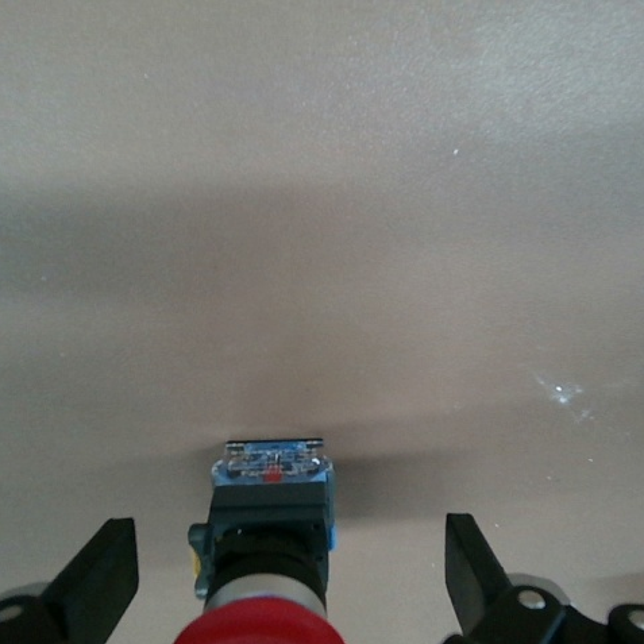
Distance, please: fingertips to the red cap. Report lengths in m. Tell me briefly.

0.059 metres away.

